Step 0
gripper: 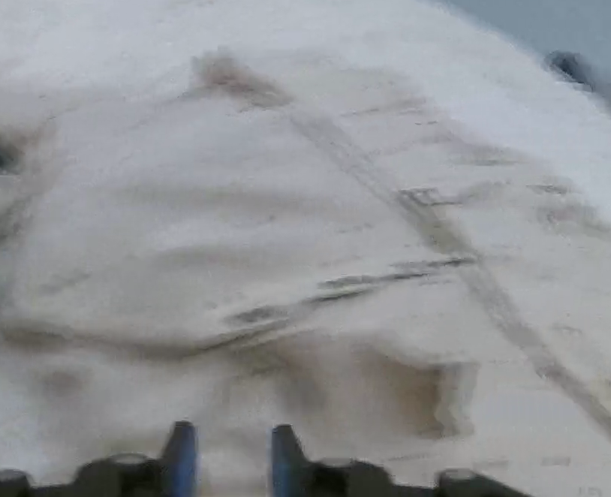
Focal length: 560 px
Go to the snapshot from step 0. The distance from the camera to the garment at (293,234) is 13.8 inches.
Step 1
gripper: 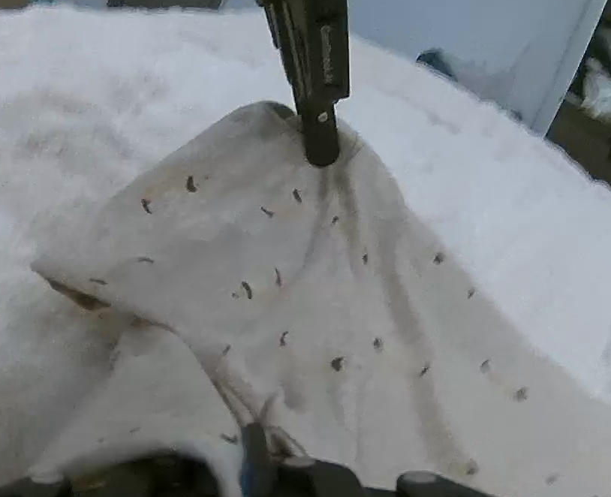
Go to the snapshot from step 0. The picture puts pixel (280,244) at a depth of 13.3 inches.
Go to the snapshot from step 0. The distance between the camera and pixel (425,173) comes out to 20.4 inches.
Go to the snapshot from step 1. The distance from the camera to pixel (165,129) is 18.0 inches.
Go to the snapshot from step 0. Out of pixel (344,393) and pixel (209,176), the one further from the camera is pixel (209,176).
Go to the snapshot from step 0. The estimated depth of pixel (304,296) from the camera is 12.1 inches.
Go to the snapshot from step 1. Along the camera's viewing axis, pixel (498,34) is 90.4 inches out.
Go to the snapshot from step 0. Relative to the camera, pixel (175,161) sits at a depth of 14.7 inches.
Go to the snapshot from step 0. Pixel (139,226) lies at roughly 12.2 inches from the camera.
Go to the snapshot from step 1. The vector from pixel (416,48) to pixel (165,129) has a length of 88.7 inches.
